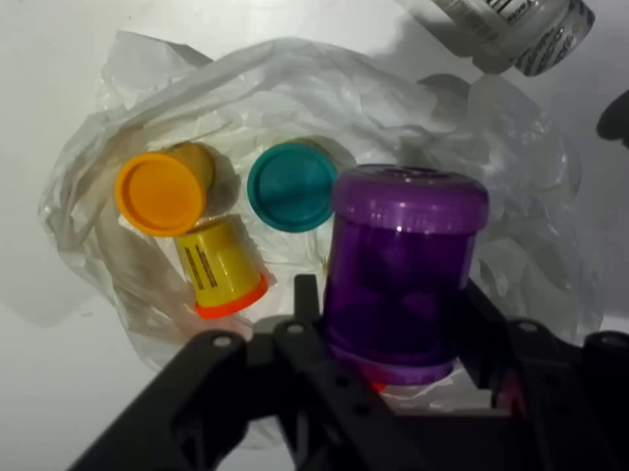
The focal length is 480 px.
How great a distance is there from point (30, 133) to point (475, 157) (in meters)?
0.281

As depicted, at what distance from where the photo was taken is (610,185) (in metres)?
0.307

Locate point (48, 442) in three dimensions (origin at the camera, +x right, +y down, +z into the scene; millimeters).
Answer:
(-251, 196, 443)

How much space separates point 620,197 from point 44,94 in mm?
370

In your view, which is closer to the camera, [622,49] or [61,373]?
[622,49]

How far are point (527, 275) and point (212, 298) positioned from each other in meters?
0.203

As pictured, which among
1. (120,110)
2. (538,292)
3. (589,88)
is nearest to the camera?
(120,110)

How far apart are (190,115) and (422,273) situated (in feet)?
0.594

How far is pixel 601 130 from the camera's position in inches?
11.54

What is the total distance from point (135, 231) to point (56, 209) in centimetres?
6.5

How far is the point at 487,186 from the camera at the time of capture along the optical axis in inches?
10.60

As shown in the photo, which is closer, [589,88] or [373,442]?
[373,442]

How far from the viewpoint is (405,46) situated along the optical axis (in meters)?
0.277

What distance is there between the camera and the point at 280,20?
275 millimetres

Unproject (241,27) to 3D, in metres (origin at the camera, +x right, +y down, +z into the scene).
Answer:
(-0.043, -0.121, 0.278)

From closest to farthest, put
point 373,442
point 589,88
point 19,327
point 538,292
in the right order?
point 373,442 < point 589,88 < point 538,292 < point 19,327

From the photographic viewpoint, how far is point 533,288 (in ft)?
1.038

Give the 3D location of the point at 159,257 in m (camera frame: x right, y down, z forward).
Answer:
(-0.107, 0.015, 0.327)

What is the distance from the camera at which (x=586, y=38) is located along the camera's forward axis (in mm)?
271

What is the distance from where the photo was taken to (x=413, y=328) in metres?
0.144

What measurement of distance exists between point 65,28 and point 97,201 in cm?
10.7

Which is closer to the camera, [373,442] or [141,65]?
[373,442]

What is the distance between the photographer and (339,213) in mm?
154
